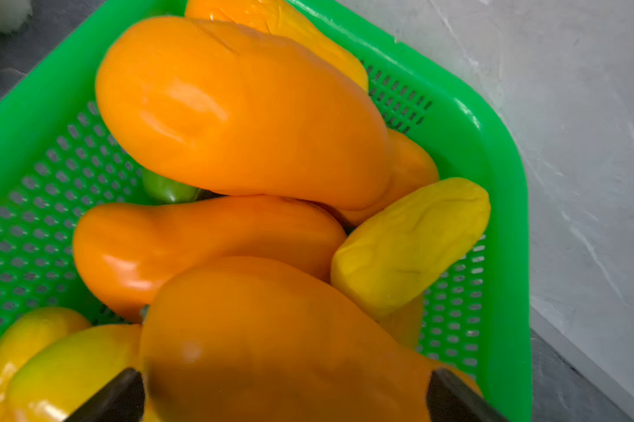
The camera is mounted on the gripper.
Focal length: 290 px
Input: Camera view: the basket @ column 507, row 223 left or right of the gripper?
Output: right
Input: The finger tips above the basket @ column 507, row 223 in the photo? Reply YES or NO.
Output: NO
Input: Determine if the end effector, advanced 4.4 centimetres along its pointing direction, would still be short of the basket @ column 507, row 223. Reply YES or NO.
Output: YES
